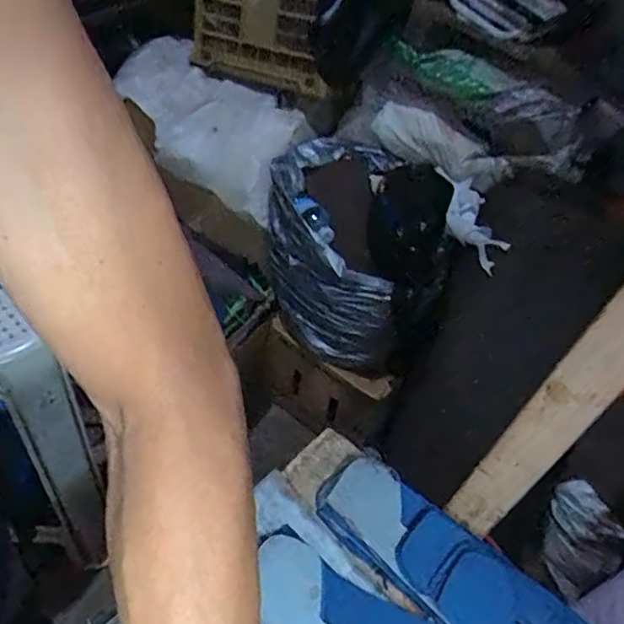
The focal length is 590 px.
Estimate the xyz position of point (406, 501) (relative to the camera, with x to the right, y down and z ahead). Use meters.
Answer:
(0.078, 0.157, 0.490)

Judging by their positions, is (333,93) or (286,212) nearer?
(286,212)

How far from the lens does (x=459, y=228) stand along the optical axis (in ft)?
4.119

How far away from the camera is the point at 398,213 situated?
129.4 centimetres

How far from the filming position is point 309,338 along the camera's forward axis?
1408 millimetres

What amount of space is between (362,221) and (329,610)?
1.058 meters

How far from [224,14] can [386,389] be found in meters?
1.096

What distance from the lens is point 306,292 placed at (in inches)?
53.44

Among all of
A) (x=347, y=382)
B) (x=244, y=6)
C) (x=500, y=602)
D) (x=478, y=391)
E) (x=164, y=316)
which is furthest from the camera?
(x=244, y=6)

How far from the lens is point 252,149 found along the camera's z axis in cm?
161.2

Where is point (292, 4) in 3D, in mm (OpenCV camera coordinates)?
(-50, -779, 1496)

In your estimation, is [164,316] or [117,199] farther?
[164,316]

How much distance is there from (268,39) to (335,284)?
0.744 m

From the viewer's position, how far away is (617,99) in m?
1.020

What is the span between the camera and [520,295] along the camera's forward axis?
1.171 meters

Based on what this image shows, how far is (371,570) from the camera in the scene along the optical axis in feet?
1.520

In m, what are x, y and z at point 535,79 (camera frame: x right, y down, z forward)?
(0.480, -0.500, 1.270)

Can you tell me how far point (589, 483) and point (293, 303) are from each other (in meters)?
0.771

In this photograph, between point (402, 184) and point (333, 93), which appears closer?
point (402, 184)

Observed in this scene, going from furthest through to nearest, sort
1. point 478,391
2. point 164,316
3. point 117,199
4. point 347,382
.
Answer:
point 347,382, point 478,391, point 164,316, point 117,199

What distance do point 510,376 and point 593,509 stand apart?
14.58 inches

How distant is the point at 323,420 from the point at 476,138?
29.52 inches

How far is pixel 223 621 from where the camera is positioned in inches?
9.80
